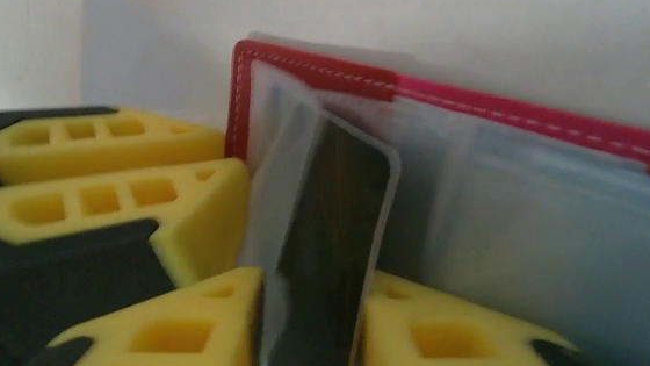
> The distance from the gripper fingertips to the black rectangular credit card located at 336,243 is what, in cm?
Estimated at 1.4 cm.
